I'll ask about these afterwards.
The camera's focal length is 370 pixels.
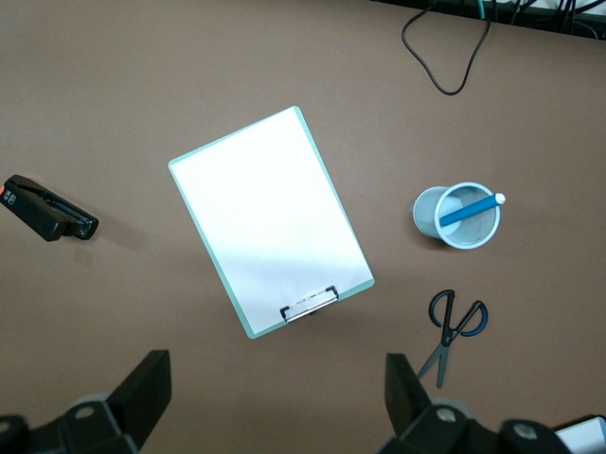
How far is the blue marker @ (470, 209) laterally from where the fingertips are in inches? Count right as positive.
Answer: 9.5
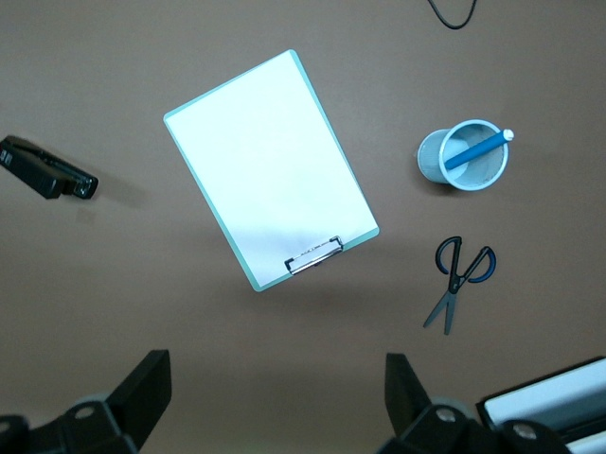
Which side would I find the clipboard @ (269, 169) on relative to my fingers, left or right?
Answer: left
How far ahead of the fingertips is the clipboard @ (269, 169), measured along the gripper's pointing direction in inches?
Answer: 16.3
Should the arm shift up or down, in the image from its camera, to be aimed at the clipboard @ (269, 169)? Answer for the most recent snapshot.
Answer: up
